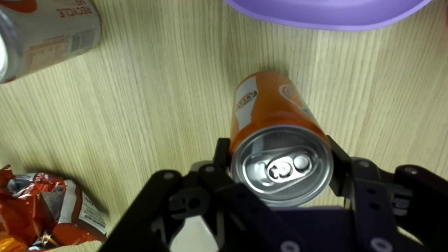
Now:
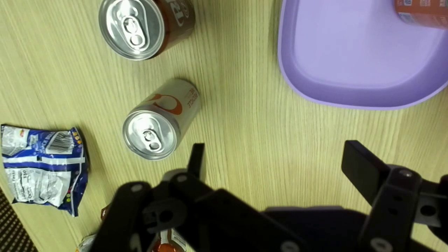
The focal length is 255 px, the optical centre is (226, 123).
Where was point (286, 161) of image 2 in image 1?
[227, 116]
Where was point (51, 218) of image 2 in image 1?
out of view
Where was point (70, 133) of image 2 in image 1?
out of view
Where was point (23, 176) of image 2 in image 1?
out of view
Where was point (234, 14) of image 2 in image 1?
out of view
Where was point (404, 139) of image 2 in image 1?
[381, 85]
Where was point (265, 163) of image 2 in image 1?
[199, 119]
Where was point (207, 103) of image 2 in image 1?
[112, 28]
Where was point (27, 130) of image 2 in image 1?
out of view
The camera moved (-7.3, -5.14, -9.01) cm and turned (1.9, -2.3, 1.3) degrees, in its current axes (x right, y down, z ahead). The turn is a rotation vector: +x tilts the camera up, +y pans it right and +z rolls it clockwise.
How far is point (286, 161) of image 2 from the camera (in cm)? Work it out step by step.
Match in image 1: (227, 116)
Lens distortion: small
With the camera's turn undone = (227, 116) rotated by (-1.9, 2.3, -1.3) degrees = (237, 124)
Shift in x = 237 − 286 = -49 px
Pixels from centre = 237 − 226 = 11 px
Depth = (focal length × move right − pixels from centre × move ahead) / shift = (255 × (-7.3) − 11 × (-9.01)) / (-49) = (-1861.5 − (-99.11)) / (-49) = -1762.39 / (-49) = 36.0 cm
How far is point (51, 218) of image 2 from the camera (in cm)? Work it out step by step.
Match in image 1: out of view, so can't triangulate
Estimated depth ≈ 47.3 cm
